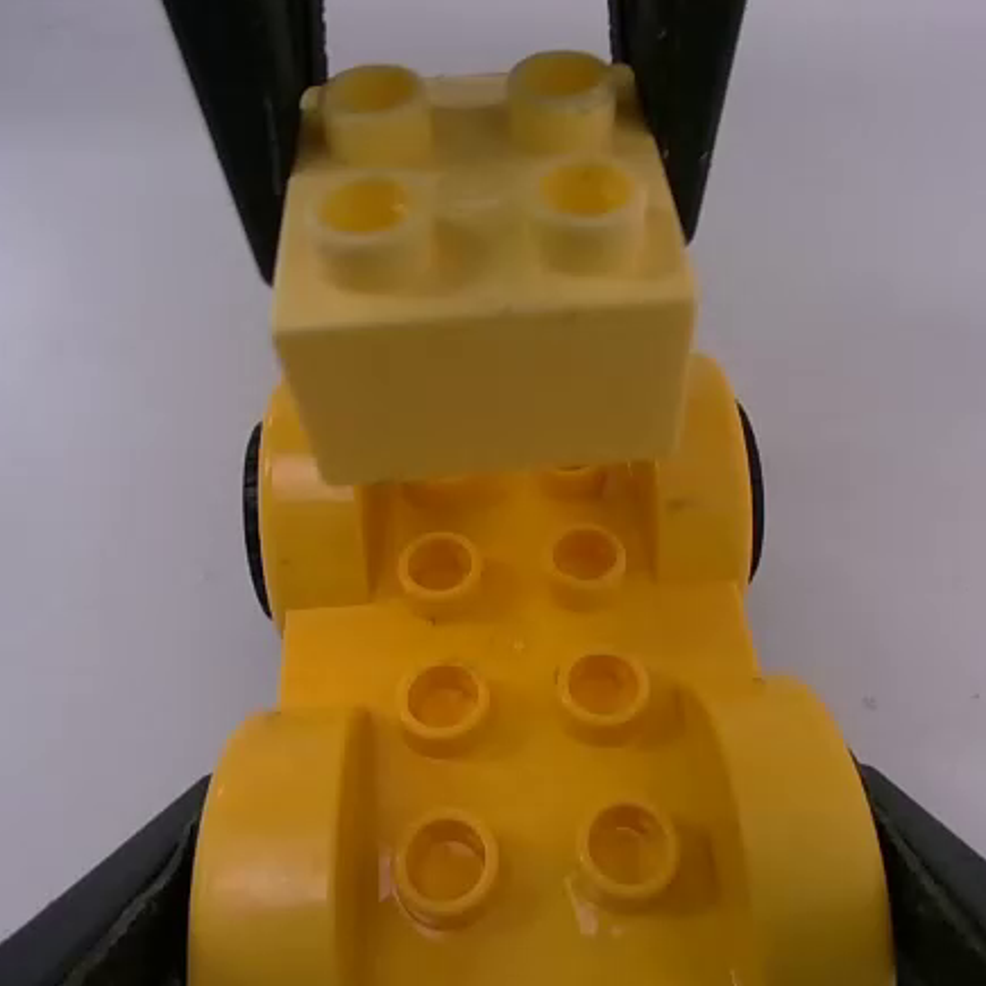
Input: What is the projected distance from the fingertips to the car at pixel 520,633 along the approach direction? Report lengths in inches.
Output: about 0.4 inches
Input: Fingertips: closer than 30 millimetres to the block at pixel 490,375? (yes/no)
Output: no
